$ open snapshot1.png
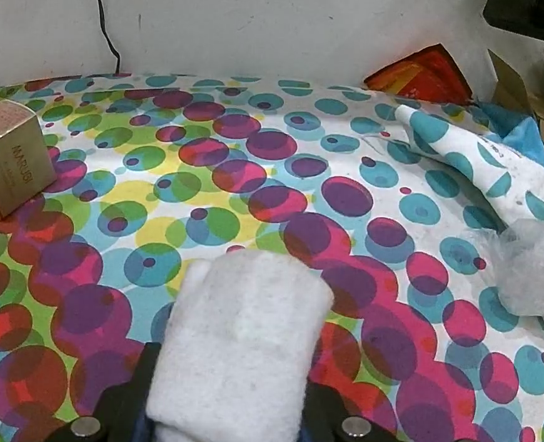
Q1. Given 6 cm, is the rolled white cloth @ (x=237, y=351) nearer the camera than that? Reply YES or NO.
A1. NO

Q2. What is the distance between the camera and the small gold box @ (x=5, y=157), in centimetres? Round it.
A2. Depth: 15 cm.

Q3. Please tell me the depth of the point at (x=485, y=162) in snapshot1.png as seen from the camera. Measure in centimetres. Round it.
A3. The depth is 18 cm.

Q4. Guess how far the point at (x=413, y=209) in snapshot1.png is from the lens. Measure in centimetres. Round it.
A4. About 20 cm from the camera.

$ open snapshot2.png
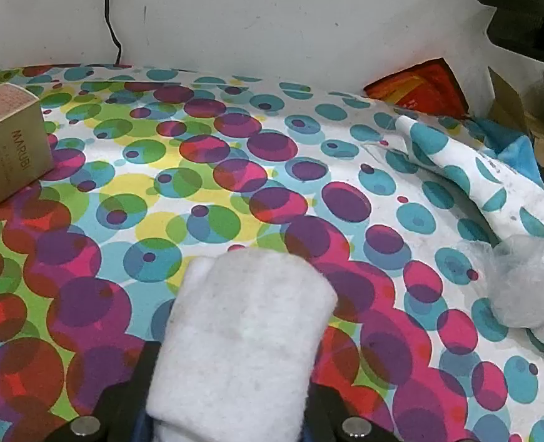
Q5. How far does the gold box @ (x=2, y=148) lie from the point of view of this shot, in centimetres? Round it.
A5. That's 15 cm.

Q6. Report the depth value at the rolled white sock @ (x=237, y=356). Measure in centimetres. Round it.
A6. 8 cm, roughly.

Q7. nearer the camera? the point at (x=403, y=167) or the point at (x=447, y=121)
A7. The point at (x=403, y=167) is nearer.

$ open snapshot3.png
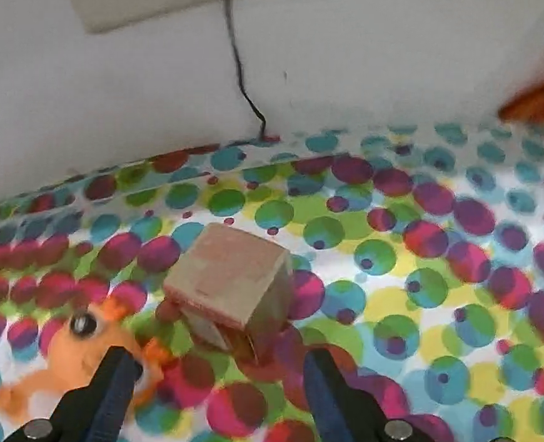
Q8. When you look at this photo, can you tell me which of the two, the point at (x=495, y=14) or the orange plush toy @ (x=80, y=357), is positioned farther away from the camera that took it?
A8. The point at (x=495, y=14) lies farther out.

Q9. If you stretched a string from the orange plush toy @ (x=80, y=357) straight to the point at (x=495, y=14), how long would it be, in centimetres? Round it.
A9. That's roughly 33 cm.

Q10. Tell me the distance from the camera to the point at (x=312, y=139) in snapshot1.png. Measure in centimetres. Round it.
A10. Its depth is about 23 cm.

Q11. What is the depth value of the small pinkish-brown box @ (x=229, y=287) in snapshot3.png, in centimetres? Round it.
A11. About 16 cm.

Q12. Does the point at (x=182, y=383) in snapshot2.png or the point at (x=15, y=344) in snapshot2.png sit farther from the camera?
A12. The point at (x=15, y=344) in snapshot2.png, by depth.

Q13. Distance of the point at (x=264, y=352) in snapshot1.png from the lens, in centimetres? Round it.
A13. Close to 8 cm.

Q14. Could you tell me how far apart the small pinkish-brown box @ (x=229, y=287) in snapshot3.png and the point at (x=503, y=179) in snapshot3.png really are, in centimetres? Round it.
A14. It's about 21 cm.

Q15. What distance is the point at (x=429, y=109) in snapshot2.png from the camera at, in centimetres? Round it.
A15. About 30 cm from the camera.

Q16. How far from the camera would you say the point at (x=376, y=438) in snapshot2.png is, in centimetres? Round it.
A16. 7 cm from the camera.

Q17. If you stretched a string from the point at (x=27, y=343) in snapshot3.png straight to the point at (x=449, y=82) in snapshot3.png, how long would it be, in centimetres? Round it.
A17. Roughly 35 cm in a straight line.

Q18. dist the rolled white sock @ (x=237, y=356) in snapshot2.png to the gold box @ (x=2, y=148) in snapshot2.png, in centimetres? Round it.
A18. They're about 15 cm apart.

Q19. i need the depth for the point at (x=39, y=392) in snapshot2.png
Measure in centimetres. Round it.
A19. Maybe 10 cm.

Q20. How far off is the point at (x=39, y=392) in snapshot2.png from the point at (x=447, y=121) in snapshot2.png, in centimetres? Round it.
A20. Around 33 cm.

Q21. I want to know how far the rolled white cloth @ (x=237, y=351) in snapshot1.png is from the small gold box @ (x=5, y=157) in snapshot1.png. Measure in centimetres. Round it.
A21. It's about 16 cm.

